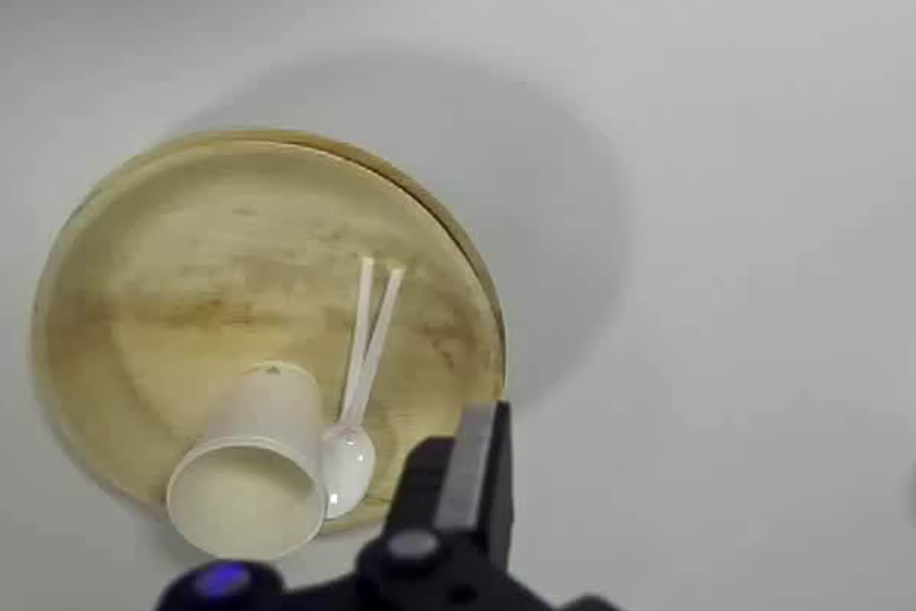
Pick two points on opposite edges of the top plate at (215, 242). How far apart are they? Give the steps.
Physical size: about 24.3 cm
Opposite edges: (35, 299), (504, 354)
Size in pixels = sqrt((504 - 35)^2 + (354 - 299)^2) = 472 px
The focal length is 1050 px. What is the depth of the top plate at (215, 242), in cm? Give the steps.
Distance from the camera = focal length * physical size / size in pixels = 1050 * 24.3 / 472 = 54.1 cm
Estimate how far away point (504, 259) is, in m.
0.624
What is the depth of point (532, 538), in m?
0.716
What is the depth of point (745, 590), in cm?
76.8
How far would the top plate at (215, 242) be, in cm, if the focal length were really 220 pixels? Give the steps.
Distance from the camera = focal length * physical size / size in pixels = 220 * 24.3 / 472 = 11.3 cm
